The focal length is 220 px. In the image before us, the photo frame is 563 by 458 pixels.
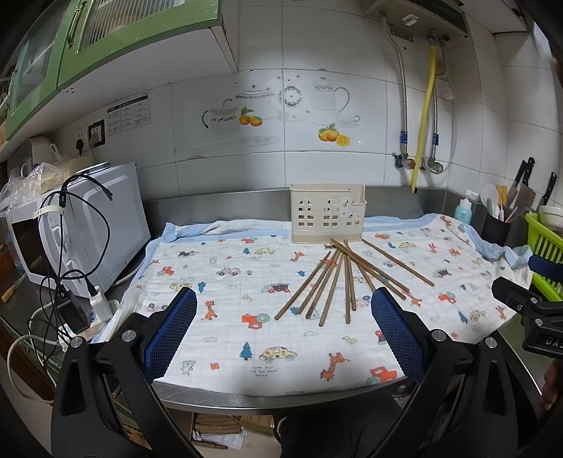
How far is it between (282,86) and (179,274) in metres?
0.556

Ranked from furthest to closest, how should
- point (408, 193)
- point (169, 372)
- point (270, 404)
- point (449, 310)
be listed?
point (408, 193), point (449, 310), point (169, 372), point (270, 404)

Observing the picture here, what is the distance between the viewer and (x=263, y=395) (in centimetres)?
20.9

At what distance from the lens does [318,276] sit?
16.80 inches

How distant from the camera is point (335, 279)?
417mm

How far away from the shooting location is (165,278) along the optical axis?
0.421m

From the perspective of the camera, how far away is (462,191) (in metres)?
0.603

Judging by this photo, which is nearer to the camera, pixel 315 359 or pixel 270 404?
pixel 270 404

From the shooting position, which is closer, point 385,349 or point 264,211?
point 385,349

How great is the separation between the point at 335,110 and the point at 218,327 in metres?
0.620

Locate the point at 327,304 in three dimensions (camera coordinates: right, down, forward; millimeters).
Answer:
(77, 134, 357)

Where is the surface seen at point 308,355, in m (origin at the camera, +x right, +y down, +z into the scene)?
(0.035, 0.179, 0.266)

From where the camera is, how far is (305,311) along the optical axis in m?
0.346

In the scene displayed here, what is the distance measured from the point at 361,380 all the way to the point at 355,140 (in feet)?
2.019

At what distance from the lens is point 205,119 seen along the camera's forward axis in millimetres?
535

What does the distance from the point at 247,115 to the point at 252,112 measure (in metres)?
0.017

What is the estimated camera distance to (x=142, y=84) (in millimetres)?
404

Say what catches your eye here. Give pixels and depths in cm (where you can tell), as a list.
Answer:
- caddy (327, 213): 52.6 cm
- steel counter (246, 400): 20.4 cm
- microwave (84, 226)
- cloth (229, 338): 29.3 cm
